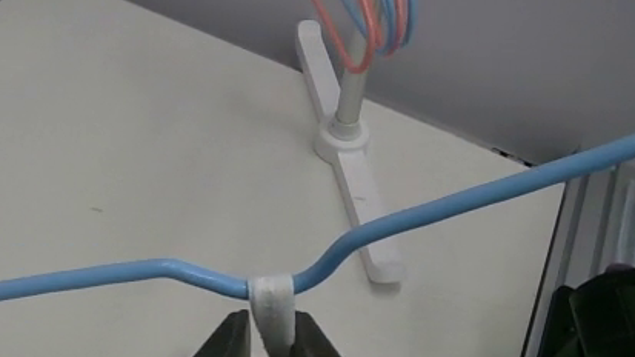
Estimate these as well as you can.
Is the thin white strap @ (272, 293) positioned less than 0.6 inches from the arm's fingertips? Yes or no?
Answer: No.
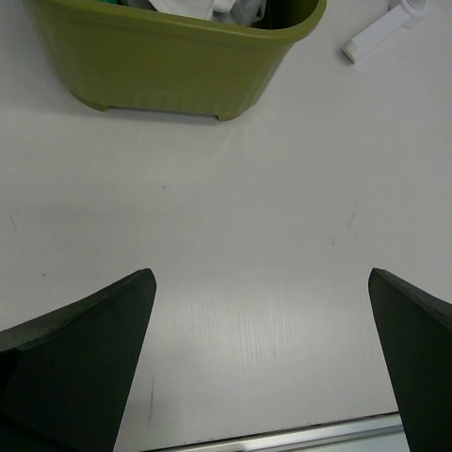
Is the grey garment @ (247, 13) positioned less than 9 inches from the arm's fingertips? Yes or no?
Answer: No.
